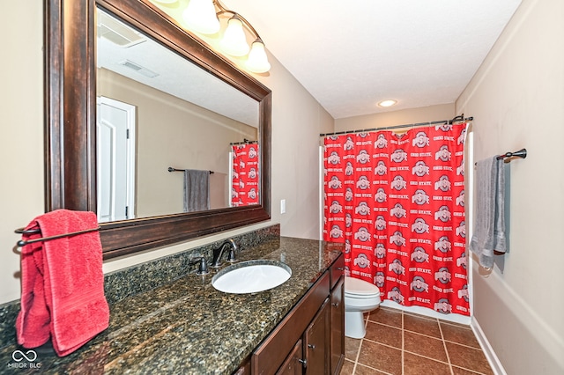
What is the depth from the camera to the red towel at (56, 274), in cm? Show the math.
Edges: (63, 209), (62, 356)
Real span across the line of sight ~ 35.6 cm
Span in the image = sqrt((63 - 62)**2 + (356 - 209)**2) = 147 px
Focal length ~ 230 px
Depth = focal length * real span / span in the image = 230 * 35.6 / 147 = 55.7 cm
